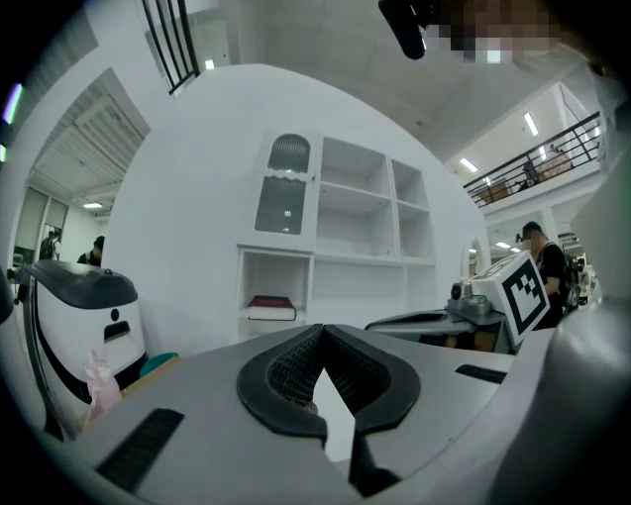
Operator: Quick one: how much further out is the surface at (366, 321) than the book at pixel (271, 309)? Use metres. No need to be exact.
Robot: Approximately 0.35 meters.
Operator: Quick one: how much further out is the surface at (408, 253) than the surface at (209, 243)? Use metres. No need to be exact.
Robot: Approximately 0.18 meters.
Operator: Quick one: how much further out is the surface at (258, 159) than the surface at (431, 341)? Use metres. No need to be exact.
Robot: Approximately 0.48 meters.
